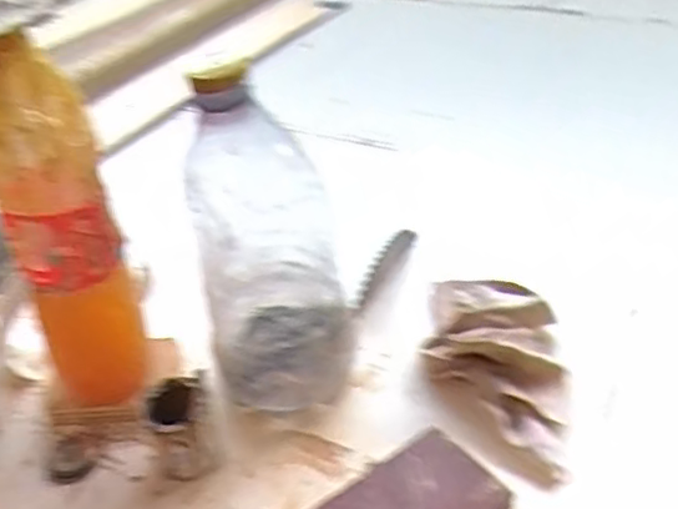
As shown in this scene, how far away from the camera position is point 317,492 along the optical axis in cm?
53.2

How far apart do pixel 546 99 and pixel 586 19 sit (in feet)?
0.701

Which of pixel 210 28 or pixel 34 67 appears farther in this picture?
pixel 210 28

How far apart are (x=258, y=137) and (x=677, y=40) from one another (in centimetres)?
110.2

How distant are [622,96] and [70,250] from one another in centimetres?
133.0

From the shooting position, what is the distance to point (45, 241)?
0.498 m

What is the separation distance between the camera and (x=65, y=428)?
59.7 cm

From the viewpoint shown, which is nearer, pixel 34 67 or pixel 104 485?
pixel 34 67

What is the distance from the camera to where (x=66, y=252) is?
50.3cm

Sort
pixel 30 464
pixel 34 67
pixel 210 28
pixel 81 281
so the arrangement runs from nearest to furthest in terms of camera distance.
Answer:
pixel 34 67 < pixel 81 281 < pixel 30 464 < pixel 210 28

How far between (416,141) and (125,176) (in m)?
0.631

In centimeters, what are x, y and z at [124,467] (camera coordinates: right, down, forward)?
(-16.8, 16.6, 57.0)

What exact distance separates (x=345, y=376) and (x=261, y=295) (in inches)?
3.90

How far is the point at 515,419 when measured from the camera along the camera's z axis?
56.0 centimetres

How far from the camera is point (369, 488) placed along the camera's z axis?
51.0 cm

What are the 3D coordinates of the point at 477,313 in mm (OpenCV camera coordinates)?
(120, 51, 635)

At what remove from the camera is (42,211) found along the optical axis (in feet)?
1.622

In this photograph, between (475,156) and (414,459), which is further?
(475,156)

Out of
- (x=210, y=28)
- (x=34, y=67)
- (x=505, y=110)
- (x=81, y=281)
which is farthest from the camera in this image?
(x=505, y=110)

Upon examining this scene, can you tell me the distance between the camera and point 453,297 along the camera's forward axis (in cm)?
68.4

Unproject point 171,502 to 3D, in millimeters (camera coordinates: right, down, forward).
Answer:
(-125, 184, 542)

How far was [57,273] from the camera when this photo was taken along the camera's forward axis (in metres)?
0.508

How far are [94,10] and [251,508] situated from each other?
1.048m
